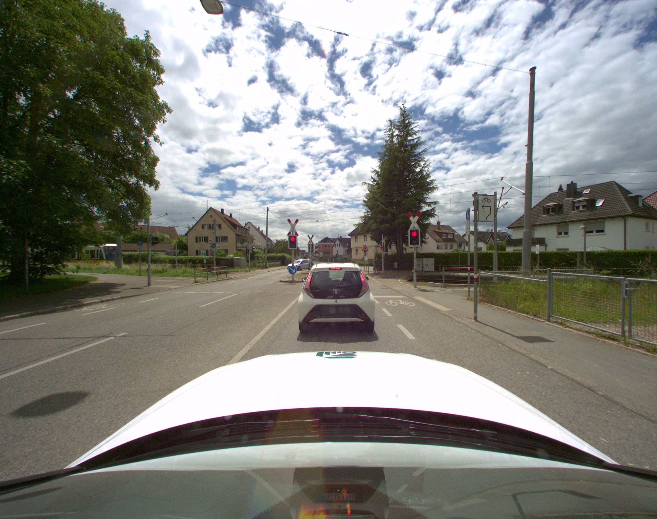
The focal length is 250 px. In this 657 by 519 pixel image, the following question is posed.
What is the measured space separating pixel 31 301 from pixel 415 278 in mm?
23118

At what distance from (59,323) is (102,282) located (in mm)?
11958

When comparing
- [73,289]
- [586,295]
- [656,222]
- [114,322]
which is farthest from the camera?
[656,222]

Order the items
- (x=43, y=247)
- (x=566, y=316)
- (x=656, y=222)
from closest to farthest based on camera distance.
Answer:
(x=566, y=316), (x=43, y=247), (x=656, y=222)

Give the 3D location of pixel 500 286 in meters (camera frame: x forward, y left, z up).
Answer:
(8.27, -5.64, -0.96)

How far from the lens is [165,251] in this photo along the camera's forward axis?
4620 centimetres

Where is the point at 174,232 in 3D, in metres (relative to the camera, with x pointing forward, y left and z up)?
(78.09, 50.33, 8.01)

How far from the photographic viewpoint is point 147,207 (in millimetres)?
16787

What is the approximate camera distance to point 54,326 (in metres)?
6.09

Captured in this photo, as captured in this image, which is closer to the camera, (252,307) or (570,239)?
(252,307)

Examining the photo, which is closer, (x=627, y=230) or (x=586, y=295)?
(x=586, y=295)

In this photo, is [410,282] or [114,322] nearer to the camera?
[114,322]

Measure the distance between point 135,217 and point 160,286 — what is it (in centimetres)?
467

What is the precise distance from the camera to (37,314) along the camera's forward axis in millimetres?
7503

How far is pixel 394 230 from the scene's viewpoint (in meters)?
28.3

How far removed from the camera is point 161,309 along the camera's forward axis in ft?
26.3

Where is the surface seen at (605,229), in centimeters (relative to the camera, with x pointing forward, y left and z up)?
(2762, -3066, 318)

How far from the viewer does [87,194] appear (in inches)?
412

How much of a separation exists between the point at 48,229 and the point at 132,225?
10.9 ft

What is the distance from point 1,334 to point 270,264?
3912cm

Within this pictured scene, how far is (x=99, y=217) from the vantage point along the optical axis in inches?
415

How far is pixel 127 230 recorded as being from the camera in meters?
16.2

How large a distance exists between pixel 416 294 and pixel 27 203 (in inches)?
593
